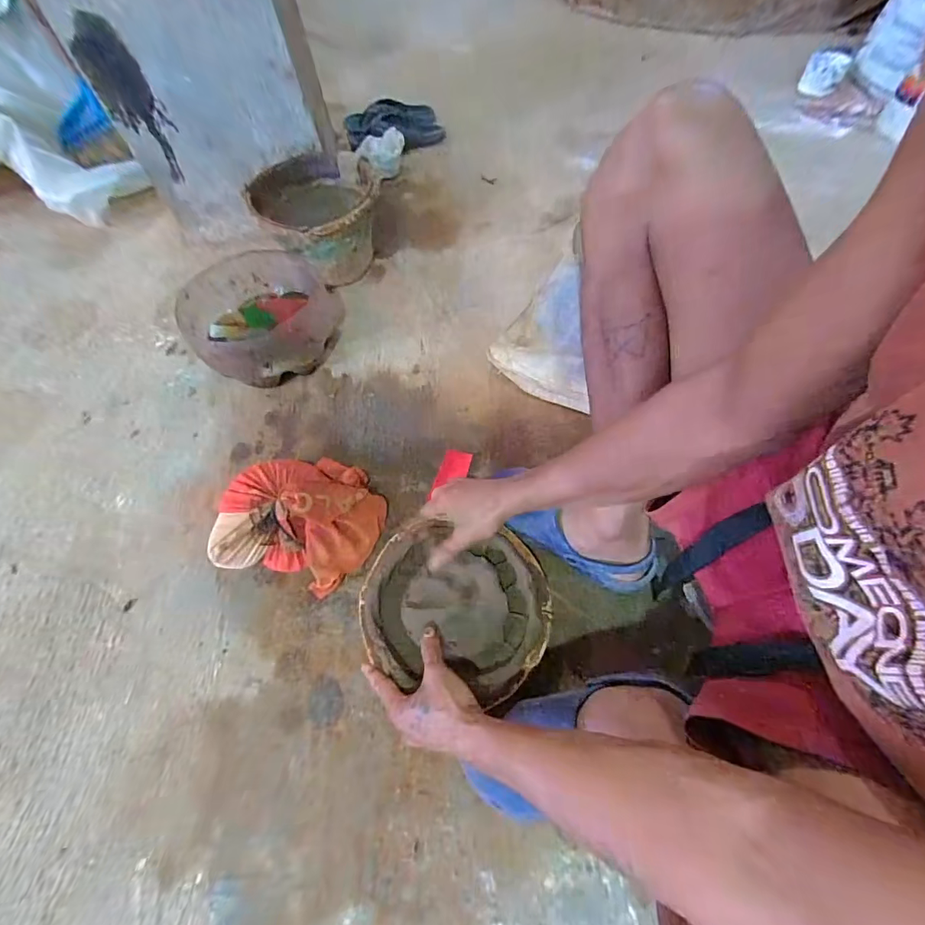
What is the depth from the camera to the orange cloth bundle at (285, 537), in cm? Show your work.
Opposite edges: (221, 498), (376, 544)
Actual size parallel to the image plane ≈ 23.2 cm
Size in pixels = √((376 − 221)² + (544 − 498)²) = 162 px
Focal length ≈ 430 px
Depth = focal length × actual size ÷ size in pixels = 430 × 23.2 ÷ 162 = 61.6 cm
